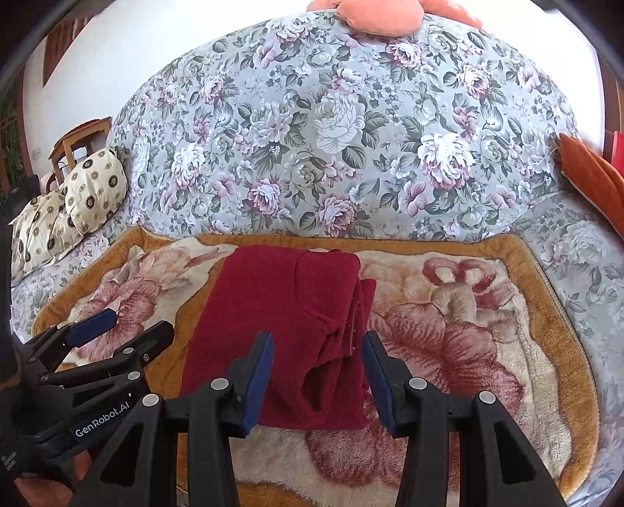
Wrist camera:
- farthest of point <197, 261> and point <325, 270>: point <197, 261>
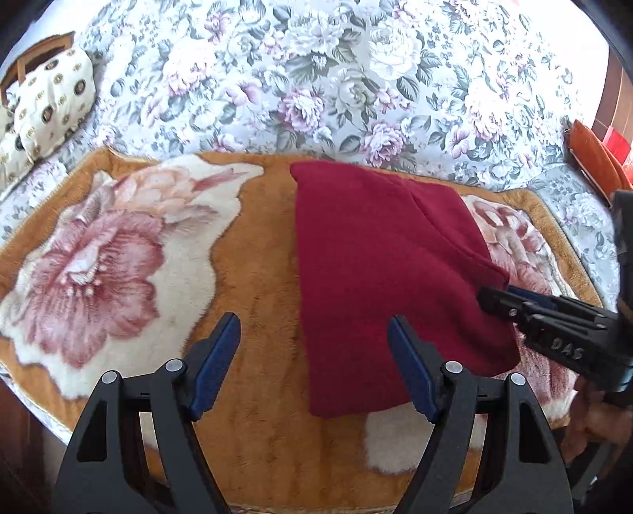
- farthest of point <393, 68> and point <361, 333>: point <393, 68>
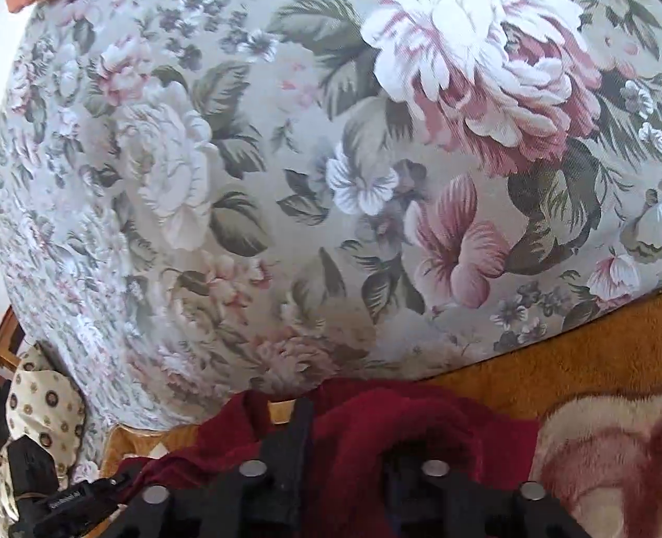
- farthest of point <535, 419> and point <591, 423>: point <535, 419>
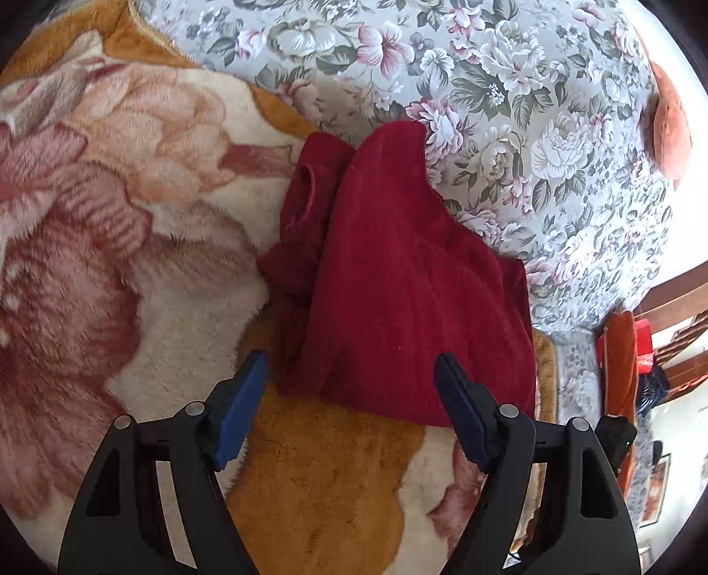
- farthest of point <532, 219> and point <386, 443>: point <532, 219>
